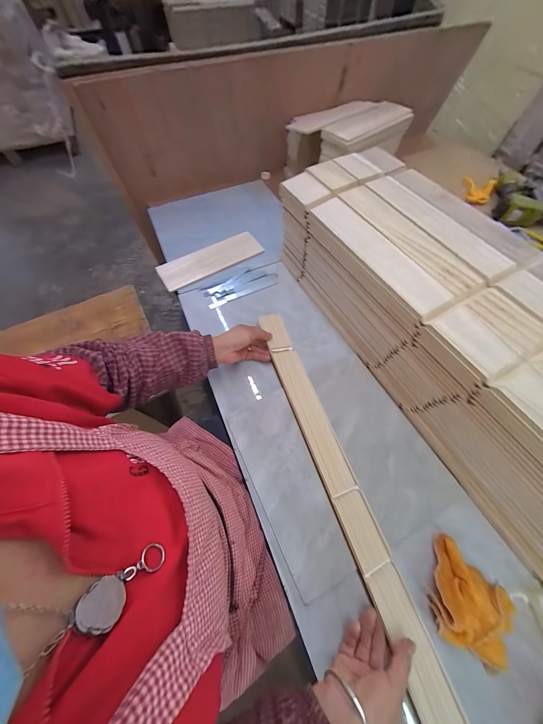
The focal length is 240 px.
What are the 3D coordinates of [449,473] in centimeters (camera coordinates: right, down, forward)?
(31.0, 19.5, 42.0)

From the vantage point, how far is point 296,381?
0.490 m

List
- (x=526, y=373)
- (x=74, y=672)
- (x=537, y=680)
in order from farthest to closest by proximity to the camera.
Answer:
(x=537, y=680)
(x=526, y=373)
(x=74, y=672)

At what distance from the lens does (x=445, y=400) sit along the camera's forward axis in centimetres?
35.7

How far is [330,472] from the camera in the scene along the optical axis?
1.335ft

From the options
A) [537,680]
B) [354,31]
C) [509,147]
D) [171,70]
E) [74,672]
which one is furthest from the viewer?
[509,147]

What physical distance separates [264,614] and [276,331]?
484 mm

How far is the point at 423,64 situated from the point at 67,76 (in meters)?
0.998

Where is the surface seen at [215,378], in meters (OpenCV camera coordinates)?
(-0.115, 0.034, 0.498)

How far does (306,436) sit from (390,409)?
0.549ft

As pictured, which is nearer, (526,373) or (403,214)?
(526,373)

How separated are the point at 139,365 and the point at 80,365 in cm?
7.8

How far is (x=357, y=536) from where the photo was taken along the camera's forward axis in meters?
0.359

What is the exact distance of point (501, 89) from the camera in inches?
44.64

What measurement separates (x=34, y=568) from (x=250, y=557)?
1.077 ft

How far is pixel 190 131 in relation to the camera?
0.661 meters

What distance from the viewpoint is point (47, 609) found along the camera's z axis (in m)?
0.142

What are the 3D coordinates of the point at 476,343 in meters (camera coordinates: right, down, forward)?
(0.248, -0.022, 0.292)

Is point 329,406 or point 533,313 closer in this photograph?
point 533,313

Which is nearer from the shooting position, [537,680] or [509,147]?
[537,680]

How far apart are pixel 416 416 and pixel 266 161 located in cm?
110.2

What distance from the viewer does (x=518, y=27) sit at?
1000 millimetres

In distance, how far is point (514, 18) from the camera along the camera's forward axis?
39.01 inches
